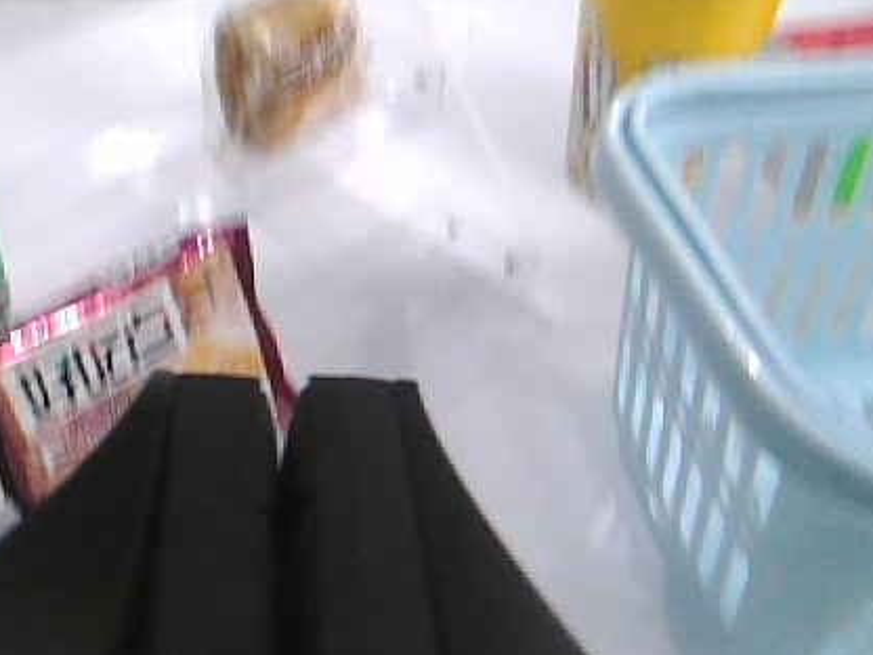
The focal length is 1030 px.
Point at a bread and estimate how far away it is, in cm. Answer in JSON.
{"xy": [286, 51], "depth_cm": 49.6}
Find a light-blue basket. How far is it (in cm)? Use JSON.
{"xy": [779, 194], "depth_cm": 46.9}
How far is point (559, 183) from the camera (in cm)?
68.8
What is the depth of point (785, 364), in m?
0.309
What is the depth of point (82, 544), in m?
0.081
